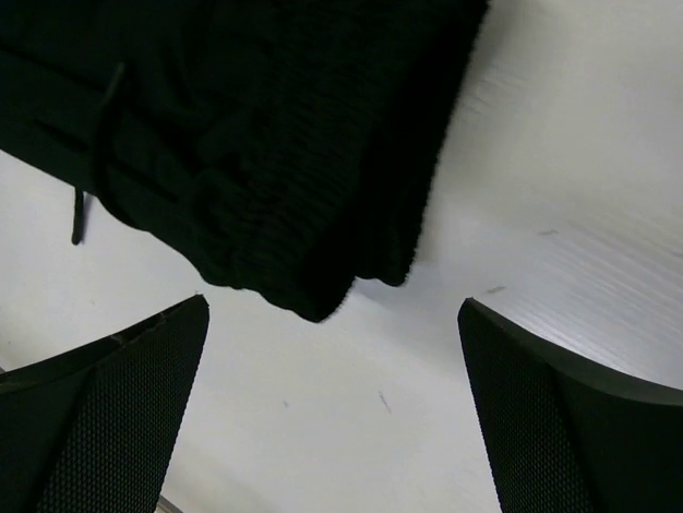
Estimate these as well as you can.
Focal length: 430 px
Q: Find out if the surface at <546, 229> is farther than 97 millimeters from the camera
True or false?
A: True.
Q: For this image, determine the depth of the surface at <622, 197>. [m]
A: Around 0.168 meters.
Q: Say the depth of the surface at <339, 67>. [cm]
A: Around 14.6 centimeters.
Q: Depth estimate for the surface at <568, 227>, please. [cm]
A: 18.0 centimeters, roughly.
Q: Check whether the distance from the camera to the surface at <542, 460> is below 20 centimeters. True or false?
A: True.
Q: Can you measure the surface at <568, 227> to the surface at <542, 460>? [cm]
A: They're about 12.4 centimeters apart.
